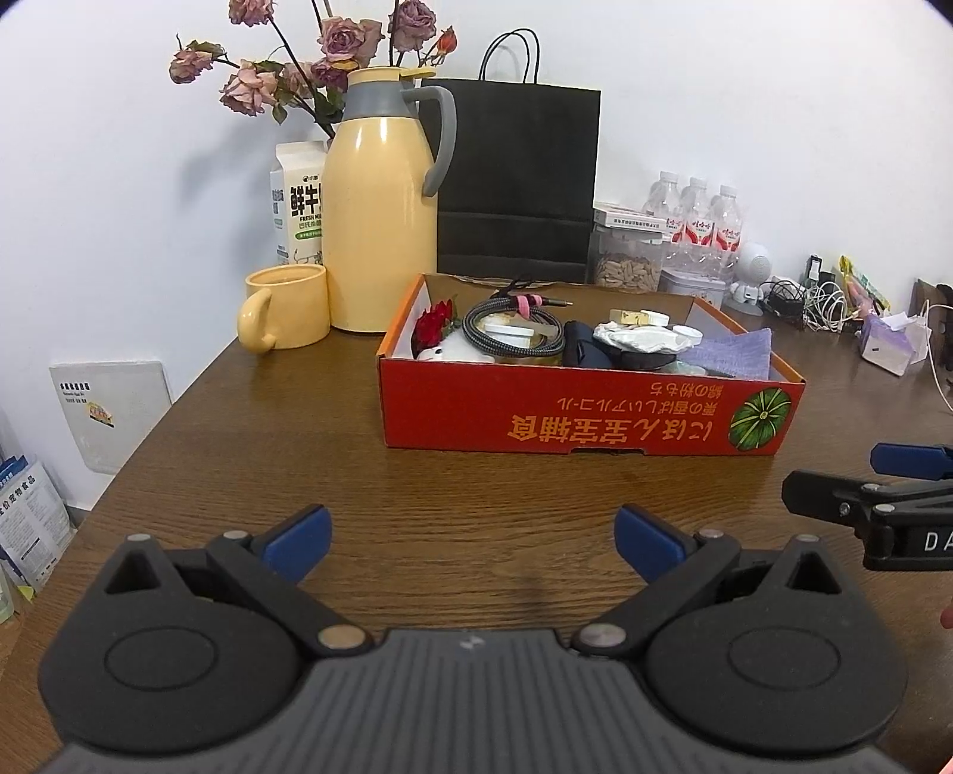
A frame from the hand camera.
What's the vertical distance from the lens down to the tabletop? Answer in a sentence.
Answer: It's 19.0 cm up.
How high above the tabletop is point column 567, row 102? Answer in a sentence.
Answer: It's 30.1 cm up.
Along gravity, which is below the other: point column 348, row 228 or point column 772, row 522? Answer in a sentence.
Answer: It's point column 772, row 522.
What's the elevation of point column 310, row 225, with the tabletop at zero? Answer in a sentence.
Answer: It's 12.1 cm up.
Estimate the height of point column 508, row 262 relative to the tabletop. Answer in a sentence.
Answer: Its height is 5.7 cm.
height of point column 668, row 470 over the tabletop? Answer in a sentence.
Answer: It's 0.0 cm up.
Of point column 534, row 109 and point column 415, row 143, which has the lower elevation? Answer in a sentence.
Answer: Point column 415, row 143 is lower.
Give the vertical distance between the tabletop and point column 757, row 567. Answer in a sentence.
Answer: Its height is 12.3 cm.
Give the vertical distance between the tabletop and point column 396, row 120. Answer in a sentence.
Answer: Its height is 24.6 cm.
